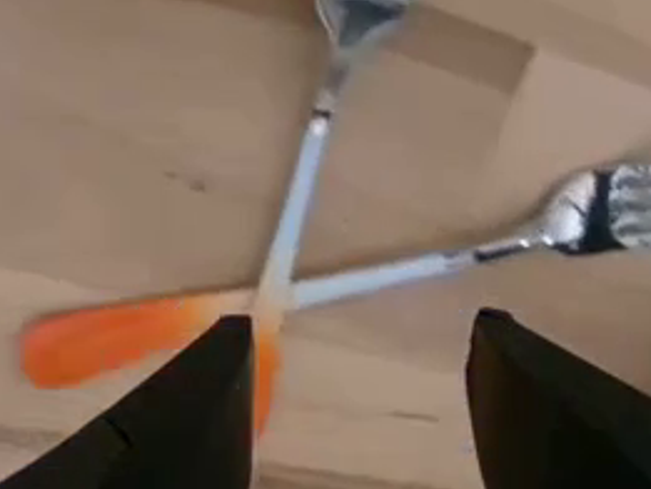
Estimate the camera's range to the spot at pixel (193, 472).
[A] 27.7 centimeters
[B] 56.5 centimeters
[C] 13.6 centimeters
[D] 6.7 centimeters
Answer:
[D] 6.7 centimeters
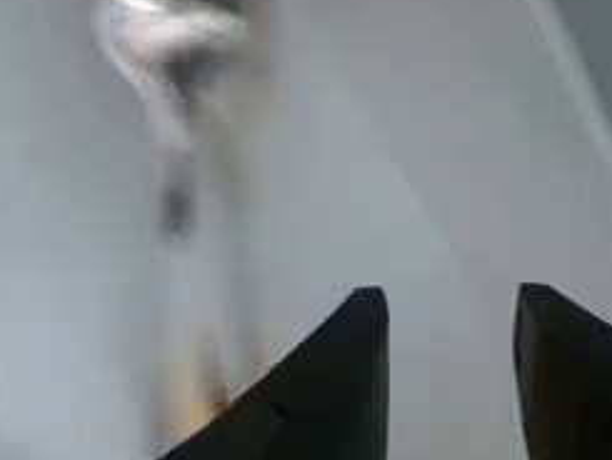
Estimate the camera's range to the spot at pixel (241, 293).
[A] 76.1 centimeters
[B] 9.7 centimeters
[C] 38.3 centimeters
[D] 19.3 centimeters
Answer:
[D] 19.3 centimeters
